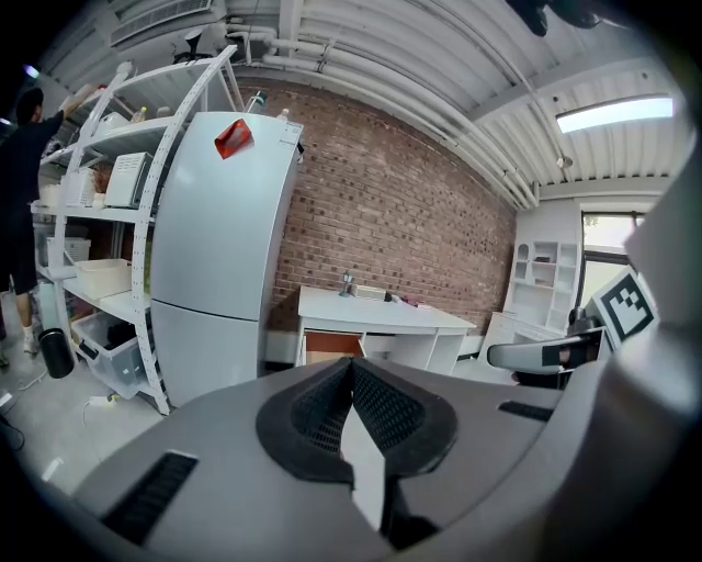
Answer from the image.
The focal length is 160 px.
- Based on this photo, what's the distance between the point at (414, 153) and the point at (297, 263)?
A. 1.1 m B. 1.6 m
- B. 1.6 m
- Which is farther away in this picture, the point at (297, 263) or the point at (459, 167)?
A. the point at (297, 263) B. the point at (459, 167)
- B. the point at (459, 167)
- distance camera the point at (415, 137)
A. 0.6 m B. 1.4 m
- B. 1.4 m
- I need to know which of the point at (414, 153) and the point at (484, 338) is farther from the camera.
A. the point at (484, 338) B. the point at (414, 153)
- A. the point at (484, 338)
